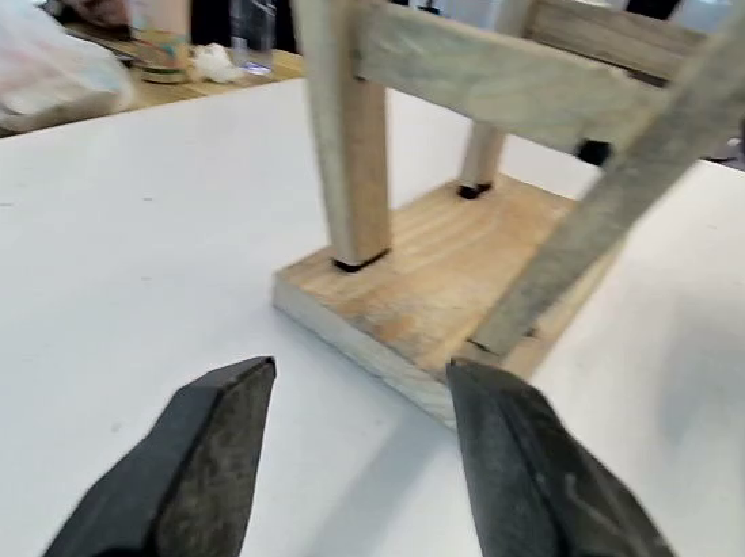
the crossbar len (centimeters) ... 9.2
